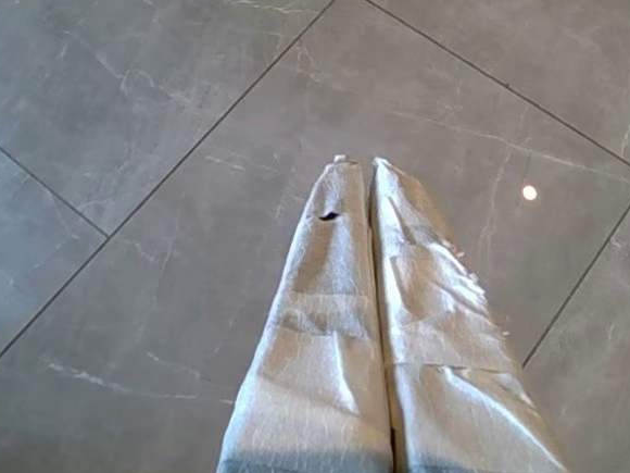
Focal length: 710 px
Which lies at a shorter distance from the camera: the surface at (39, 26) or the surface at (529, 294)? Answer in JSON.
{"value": "surface at (529, 294)"}
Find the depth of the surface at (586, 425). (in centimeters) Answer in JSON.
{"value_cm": 67.0}
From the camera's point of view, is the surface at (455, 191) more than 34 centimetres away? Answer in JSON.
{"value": true}
